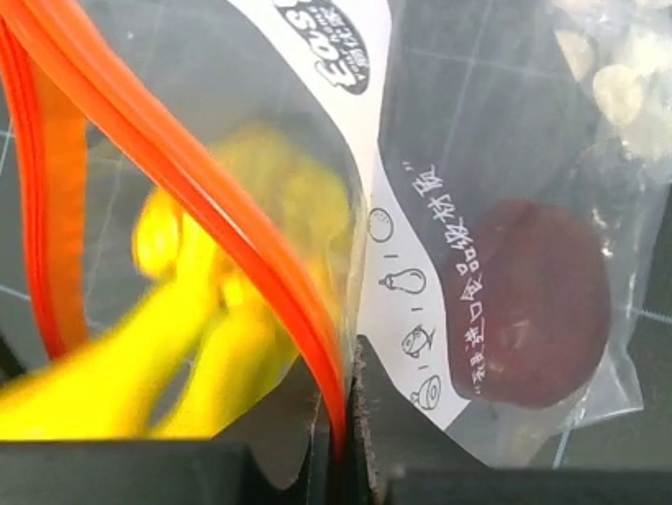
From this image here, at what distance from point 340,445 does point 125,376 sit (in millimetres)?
63

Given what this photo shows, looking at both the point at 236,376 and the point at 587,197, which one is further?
the point at 587,197

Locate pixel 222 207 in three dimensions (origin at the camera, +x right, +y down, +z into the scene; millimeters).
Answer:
(-16, -6, 91)

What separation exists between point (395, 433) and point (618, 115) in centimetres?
29.2

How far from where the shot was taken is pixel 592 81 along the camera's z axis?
33.3 centimetres

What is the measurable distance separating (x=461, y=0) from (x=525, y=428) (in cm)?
23.5

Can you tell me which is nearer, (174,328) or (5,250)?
(174,328)

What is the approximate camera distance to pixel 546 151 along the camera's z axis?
1.114 feet

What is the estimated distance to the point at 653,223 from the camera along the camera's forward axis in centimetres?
32.1

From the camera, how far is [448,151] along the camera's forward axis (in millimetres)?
351

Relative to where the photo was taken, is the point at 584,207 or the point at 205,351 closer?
the point at 205,351

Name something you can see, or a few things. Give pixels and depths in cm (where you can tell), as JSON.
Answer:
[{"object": "dark maroon round fruit", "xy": [536, 302]}, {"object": "orange-red zipper", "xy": [168, 154], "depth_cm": 8.9}, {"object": "white printed label", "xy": [348, 89]}]

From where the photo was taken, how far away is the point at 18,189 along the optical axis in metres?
0.47

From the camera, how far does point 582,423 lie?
0.33 meters

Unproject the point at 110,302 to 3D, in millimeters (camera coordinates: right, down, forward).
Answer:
(-153, 34, 438)

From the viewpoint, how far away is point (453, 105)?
355 mm

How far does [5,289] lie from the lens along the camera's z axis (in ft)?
1.54

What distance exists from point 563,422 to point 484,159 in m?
0.14
